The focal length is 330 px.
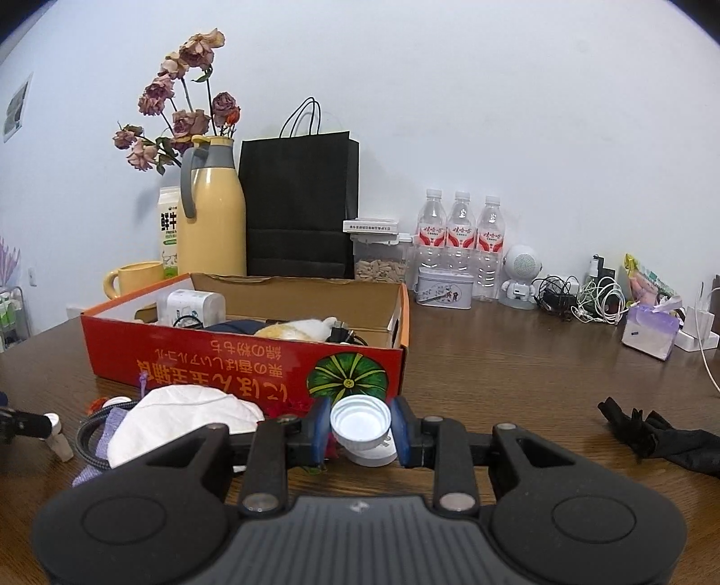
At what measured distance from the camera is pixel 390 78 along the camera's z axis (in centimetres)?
60.8

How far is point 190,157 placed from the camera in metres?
0.46

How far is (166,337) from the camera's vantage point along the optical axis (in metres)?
0.24

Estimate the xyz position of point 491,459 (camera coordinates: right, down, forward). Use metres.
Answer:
(0.038, 0.039, 0.087)

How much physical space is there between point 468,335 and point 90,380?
0.49m

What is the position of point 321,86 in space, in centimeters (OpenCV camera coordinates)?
(-9.1, -55.8, 63.8)

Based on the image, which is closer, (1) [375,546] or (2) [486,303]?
(1) [375,546]

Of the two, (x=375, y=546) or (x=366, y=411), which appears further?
(x=366, y=411)

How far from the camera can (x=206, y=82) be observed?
662 mm

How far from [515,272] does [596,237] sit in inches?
10.02

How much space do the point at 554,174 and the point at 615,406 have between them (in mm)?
600

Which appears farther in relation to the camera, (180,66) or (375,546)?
(180,66)

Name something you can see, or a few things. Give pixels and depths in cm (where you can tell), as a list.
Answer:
- red box (234,355): 24.1 cm
- white bottle cap (360,420): 13.1 cm
- flat white lid (373,454)

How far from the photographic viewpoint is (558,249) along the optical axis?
661 millimetres

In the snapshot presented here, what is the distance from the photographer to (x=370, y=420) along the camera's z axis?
13.1cm

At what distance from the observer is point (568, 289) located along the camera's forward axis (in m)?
0.60

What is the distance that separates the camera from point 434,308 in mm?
603

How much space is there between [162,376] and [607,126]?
0.97 meters
